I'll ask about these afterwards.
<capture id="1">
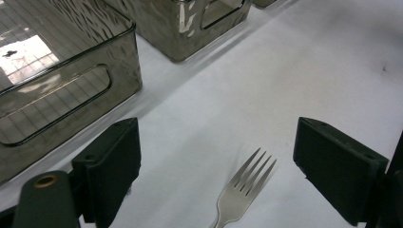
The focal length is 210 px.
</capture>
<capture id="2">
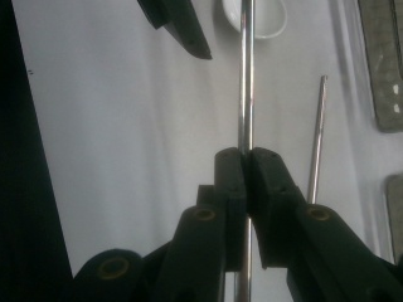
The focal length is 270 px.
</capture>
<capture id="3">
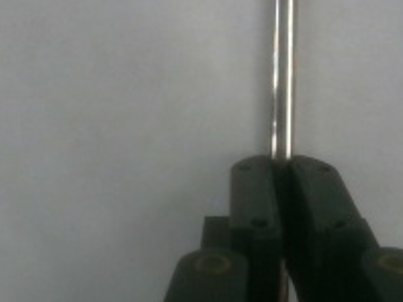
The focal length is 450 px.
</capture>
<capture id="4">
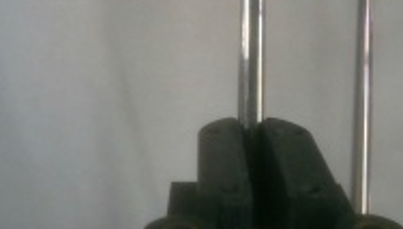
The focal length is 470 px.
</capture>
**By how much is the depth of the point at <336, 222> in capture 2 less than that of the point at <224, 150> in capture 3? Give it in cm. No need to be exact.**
5 centimetres

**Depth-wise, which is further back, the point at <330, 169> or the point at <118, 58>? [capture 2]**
The point at <330, 169>

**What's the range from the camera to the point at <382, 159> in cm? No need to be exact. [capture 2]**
Approx. 21 centimetres

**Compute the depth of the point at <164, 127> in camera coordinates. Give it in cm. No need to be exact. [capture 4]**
Approx. 18 centimetres

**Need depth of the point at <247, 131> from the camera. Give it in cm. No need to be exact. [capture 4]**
Approx. 9 centimetres

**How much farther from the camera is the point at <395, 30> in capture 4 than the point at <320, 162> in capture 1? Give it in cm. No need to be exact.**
11 centimetres

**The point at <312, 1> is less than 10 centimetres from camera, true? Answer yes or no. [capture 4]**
No

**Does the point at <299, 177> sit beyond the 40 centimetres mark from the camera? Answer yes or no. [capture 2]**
No

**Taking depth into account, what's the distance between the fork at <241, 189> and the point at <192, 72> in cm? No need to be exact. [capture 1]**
Approx. 14 centimetres

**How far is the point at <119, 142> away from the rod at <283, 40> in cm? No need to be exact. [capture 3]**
Approx. 5 centimetres

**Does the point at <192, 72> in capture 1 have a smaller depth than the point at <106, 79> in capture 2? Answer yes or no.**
No

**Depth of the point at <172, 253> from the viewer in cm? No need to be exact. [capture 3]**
Approx. 12 centimetres

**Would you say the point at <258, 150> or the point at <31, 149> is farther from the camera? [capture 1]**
The point at <258, 150>

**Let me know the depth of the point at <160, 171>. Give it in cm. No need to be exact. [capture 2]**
Approx. 18 centimetres

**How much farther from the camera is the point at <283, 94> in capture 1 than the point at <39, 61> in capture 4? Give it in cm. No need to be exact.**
7 centimetres

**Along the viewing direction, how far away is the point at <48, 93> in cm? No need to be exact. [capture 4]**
Approx. 17 centimetres

